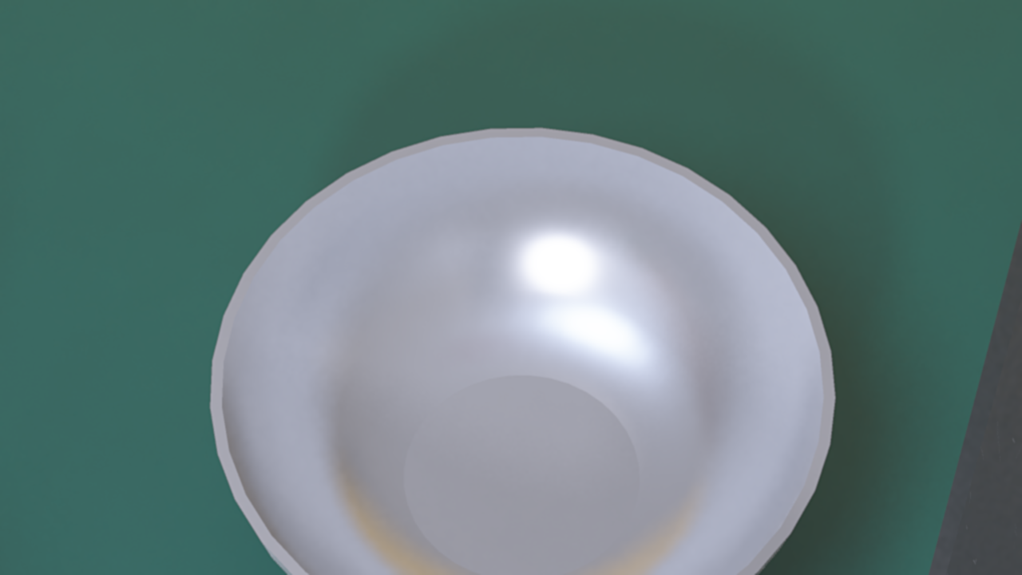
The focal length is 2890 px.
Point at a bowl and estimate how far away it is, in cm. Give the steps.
Pixel: (522, 369)
Edges: (215, 351), (830, 351)
Size in pixels = 830 - 215 = 615 px
Real size ≈ 16.4 cm
Depth = focal length × real size / size in pixels = 2890 × 16.4 / 615 = 77.1 cm
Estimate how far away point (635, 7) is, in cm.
90.3
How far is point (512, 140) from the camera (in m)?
0.807
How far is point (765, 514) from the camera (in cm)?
77.0
